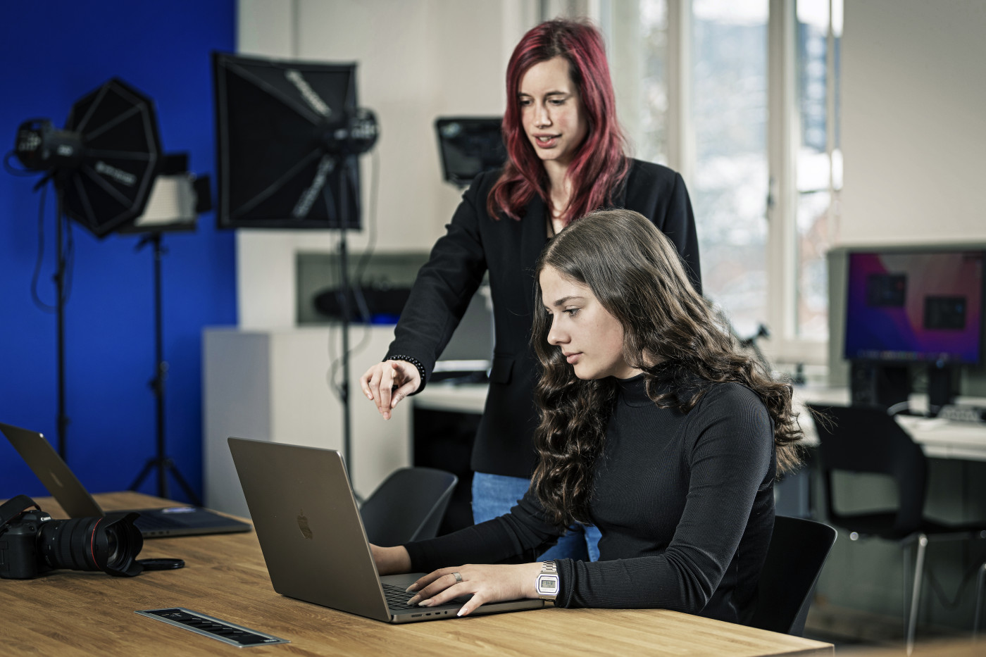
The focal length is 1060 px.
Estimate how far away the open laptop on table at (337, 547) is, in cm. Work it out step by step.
Edge pixels: (232, 437), (401, 622)
Real size: about 31.3 cm
Size in pixels = sqrt((401 - 232)^2 + (622 - 437)^2) = 251 px
Depth = focal length * real size / size in pixels = 1060 * 31.3 / 251 = 132.2 cm
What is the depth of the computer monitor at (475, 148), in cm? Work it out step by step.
Edge pixels: (439, 152), (507, 152)
Real size: about 26.2 cm
Size in pixels = 507 - 439 = 68 px
Depth = focal length * real size / size in pixels = 1060 * 26.2 / 68 = 408.4 cm
